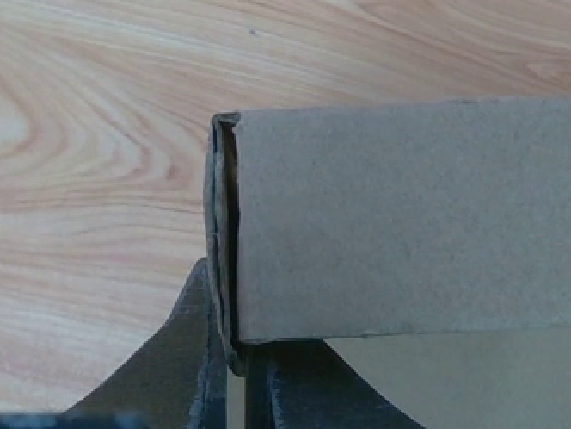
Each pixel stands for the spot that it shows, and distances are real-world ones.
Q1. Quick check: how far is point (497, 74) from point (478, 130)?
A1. 0.153 m.

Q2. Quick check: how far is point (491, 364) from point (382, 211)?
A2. 0.147 m.

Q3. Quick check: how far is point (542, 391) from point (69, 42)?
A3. 0.176 m.

